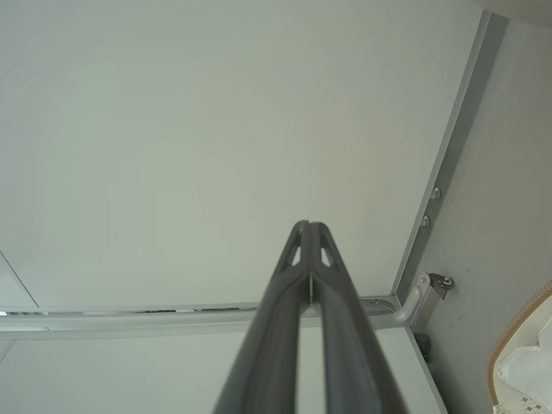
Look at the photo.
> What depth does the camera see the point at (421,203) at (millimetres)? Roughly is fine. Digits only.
753
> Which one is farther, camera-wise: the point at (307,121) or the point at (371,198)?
point at (371,198)
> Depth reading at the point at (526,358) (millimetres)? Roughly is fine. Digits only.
380
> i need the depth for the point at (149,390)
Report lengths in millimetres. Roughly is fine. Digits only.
699
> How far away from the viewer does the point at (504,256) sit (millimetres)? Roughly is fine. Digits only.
553
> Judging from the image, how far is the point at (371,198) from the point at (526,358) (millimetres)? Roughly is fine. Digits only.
455
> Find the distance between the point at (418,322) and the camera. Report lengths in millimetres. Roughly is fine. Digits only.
906
